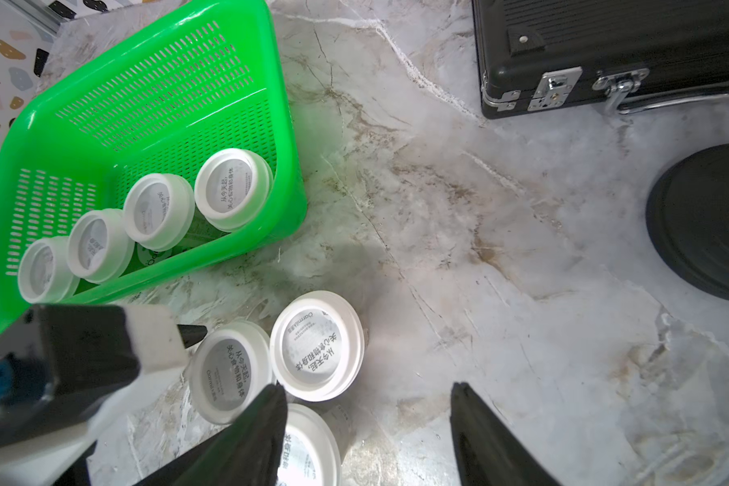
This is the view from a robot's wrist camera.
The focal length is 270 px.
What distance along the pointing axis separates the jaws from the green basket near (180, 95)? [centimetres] 32.5 centimetres
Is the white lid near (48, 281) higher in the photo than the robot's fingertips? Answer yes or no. Yes
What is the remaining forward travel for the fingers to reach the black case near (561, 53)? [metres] 0.182 metres
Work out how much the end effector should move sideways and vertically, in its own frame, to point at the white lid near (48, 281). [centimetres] Left 34.8 centimetres; down 8.0 centimetres
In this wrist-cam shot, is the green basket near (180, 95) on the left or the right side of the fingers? Left
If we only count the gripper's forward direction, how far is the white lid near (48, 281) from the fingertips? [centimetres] 18.0 centimetres
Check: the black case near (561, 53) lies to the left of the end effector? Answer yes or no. No
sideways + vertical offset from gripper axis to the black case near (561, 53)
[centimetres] Right 14.4 centimetres; up 11.5 centimetres
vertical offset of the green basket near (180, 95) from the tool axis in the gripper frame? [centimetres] Up 8.8 centimetres
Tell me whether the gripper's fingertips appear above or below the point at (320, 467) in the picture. Above
